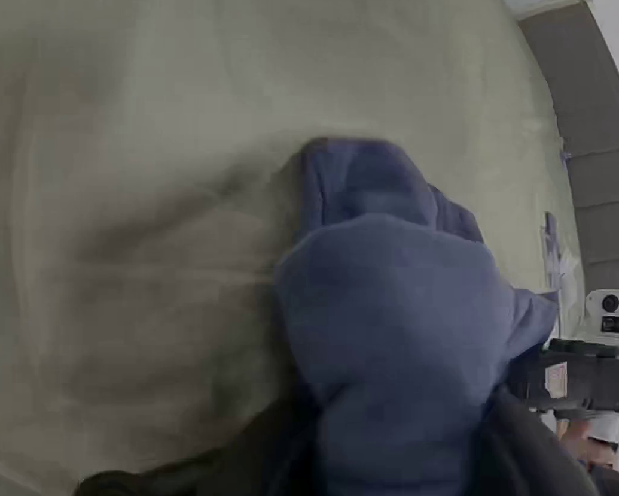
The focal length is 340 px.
The surface at (494, 93) or the surface at (611, 16): which one is nearer the camera? -> The surface at (494, 93) sits closer.
The surface at (560, 55) or the surface at (533, 89): which one is nearer the camera? -> The surface at (533, 89) sits closer.
The surface at (527, 14) or the surface at (592, 114): which one is nearer the camera? -> The surface at (592, 114) sits closer.
Check: the surface at (519, 35) nearer than 50 cm to camera? Answer yes or no. -> No
The surface at (519, 35) from the surface at (533, 89), distance? -> roughly 31.9 cm
